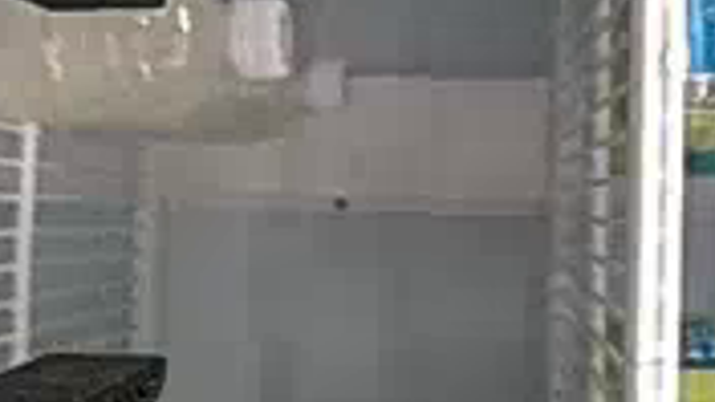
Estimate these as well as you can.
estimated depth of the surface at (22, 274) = 46 centimetres
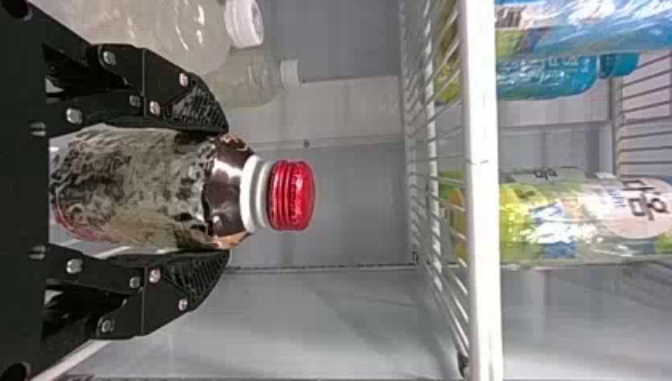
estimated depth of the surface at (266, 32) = 52 centimetres
